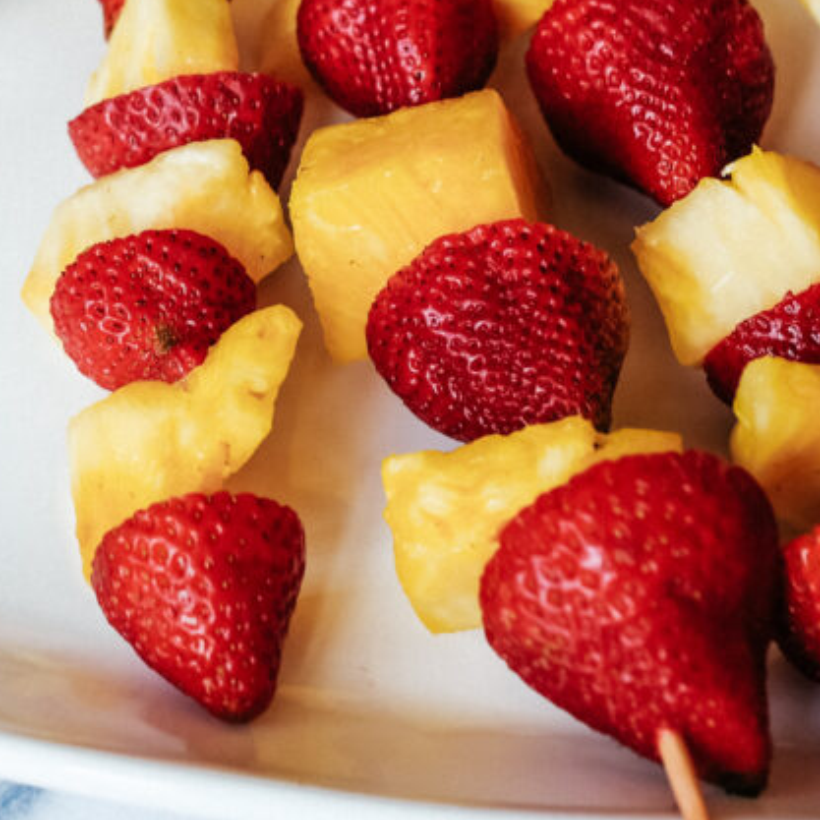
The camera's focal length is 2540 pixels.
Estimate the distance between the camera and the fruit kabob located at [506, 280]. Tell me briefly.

Looks like 310 millimeters.

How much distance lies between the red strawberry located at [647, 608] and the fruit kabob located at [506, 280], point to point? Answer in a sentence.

The distance is about 50 millimeters.

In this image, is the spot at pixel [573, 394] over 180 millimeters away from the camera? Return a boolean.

True

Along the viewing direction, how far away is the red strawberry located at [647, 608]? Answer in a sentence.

The red strawberry located at [647, 608] sits about 275 millimeters away.

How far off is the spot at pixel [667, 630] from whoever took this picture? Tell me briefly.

Close to 275 millimeters.

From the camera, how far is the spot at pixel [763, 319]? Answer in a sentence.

The depth is 315 millimeters.

